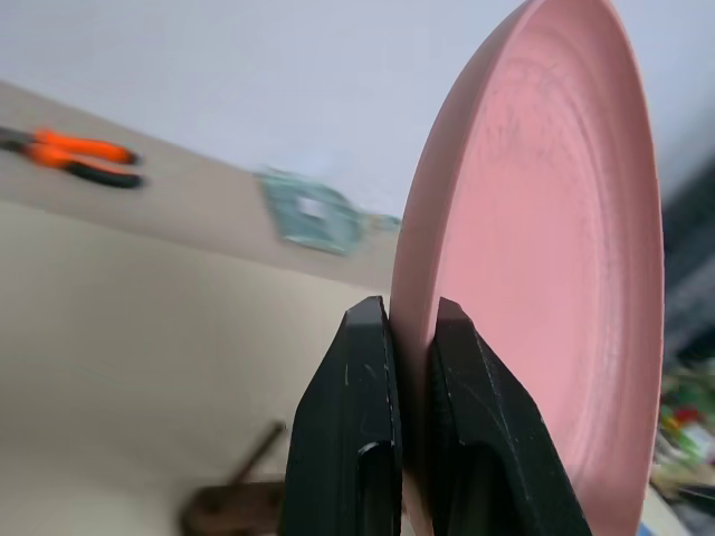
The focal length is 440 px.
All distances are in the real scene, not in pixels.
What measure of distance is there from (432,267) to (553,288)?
0.134 metres

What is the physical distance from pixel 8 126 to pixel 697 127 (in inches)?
42.25

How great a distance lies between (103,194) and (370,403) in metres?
0.436

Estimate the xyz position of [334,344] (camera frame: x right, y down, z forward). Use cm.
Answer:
(-0.4, 1.3, 7.5)

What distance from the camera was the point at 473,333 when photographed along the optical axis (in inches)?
2.98

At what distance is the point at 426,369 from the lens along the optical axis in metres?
0.072

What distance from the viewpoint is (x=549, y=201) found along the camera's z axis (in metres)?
0.177

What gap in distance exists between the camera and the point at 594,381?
21.5 centimetres

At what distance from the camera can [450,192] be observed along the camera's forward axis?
3.01 inches

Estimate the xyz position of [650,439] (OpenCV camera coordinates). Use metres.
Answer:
(0.140, 0.081, 0.207)

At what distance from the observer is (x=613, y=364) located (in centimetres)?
21.8

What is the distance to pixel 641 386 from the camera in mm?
217

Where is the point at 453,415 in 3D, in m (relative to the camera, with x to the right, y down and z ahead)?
(0.013, 0.020, 0.062)

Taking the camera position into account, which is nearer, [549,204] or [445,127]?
[445,127]

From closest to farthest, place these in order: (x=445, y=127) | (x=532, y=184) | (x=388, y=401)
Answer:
(x=388, y=401) < (x=445, y=127) < (x=532, y=184)

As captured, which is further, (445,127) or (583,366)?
(583,366)

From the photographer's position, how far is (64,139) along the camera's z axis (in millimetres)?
421

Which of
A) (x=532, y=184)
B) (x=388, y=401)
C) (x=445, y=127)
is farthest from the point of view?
(x=532, y=184)

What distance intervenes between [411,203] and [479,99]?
23mm

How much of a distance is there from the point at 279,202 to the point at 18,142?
0.286 meters

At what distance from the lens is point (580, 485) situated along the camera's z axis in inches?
7.62

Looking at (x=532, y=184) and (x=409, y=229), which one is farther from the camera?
(x=532, y=184)

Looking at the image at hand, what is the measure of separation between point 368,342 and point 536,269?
123 millimetres
